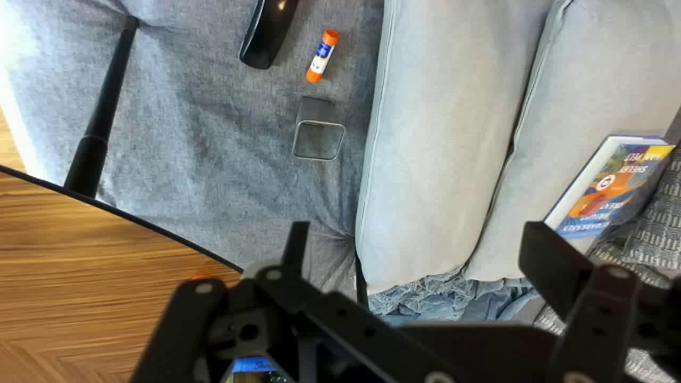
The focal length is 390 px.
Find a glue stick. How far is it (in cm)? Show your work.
Position in the image: (330, 39)
Edges: (311, 81), (334, 30)
Apparent size = sqrt((334 - 311)^2 + (81 - 30)^2) = 56 px
Actual size: about 10.9 cm
Depth = focal length * actual size / apparent size = 390 * 10.9 / 56 = 75.9 cm
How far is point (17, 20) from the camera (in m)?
0.66
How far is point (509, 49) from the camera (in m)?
0.65
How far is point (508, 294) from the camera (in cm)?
132.4
